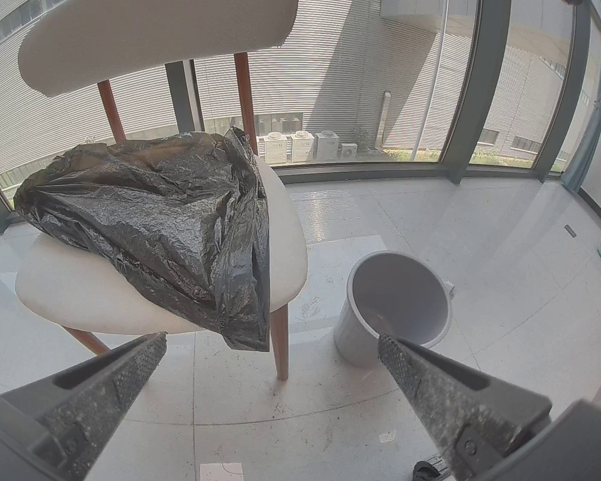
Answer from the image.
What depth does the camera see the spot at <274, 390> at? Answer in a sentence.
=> The picture puts the spot at <274, 390> at a depth of 19.5 inches.
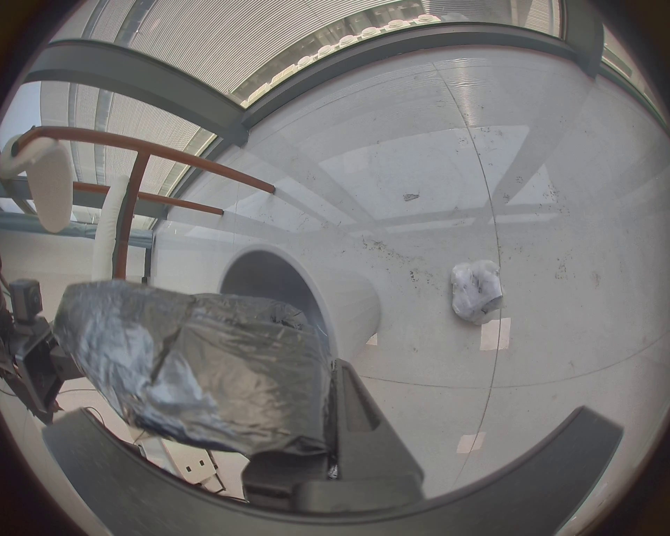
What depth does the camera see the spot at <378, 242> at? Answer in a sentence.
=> The picture puts the spot at <378, 242> at a depth of 15.0 inches.
